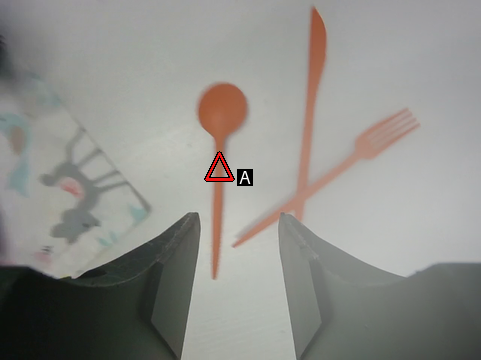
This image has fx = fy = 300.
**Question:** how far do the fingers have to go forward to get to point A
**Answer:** Point A: 9.4 cm.

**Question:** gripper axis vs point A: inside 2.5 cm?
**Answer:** No

